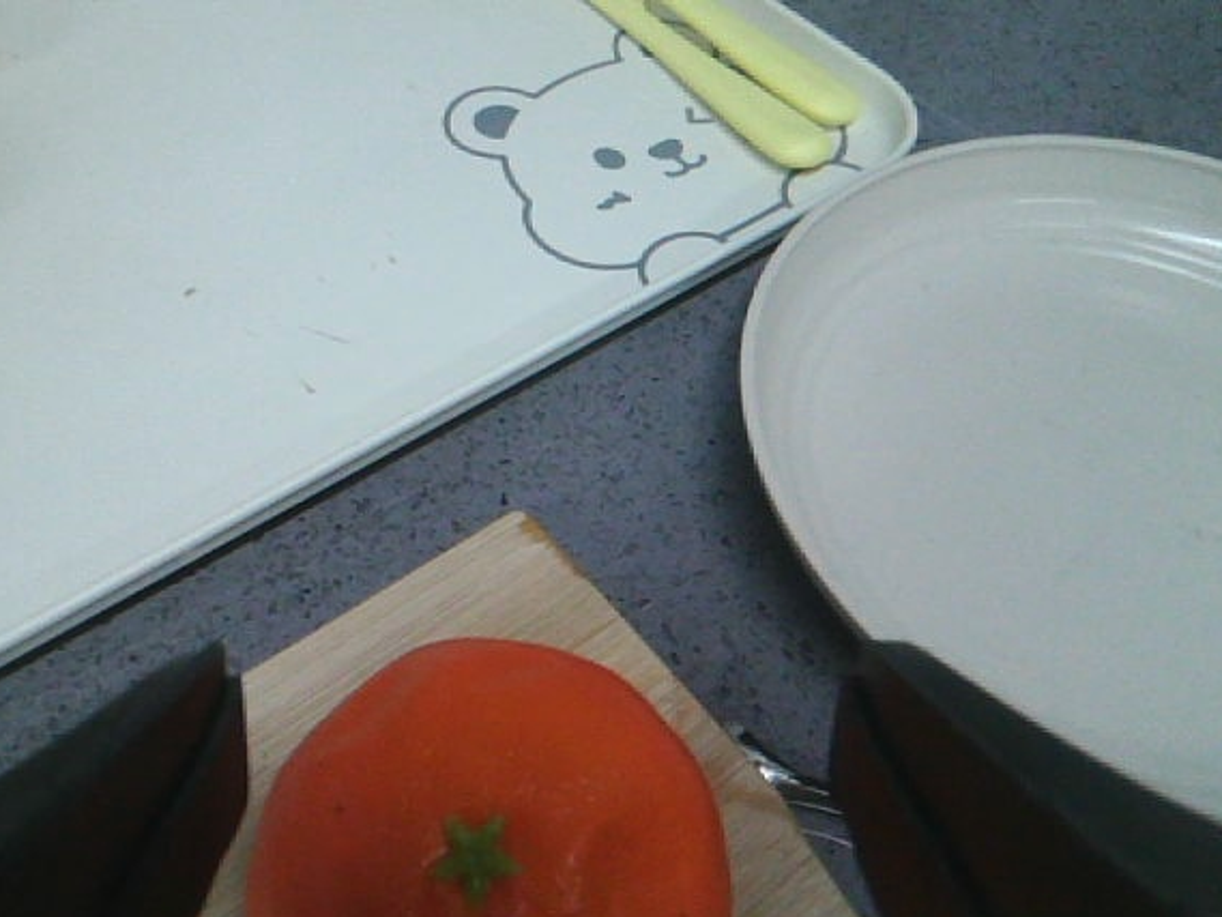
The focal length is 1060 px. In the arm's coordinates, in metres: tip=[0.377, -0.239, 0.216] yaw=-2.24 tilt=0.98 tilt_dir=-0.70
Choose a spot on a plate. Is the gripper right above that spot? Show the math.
Plate: pixel (984, 355)
Spot straight below the gripper: (520, 833)
Gap right in the picture ≈ 0.123 m
Gap up in the picture ≈ 0.148 m
Picture right, in the arm's axes = (cos(yaw), sin(yaw)) = (cos(-2.24), sin(-2.24)) = (-0.620, -0.784)
Picture up, in the arm's axes = (-sin(yaw), cos(yaw)) = (0.784, -0.620)
Move = gap right · picture right + gap up · picture up = 0.123 · (-0.620, -0.784) + 0.148 · (0.784, -0.620) = (0.040, -0.188) m
New position = tip + move = (0.377, -0.239) + (0.040, -0.188) = (0.417, -0.427) m
Length of the move = √(0.040² + (-0.188)²) = 0.192 m
Lined up (within 0.02 m)? 0.192 ≥ 0.02, so no
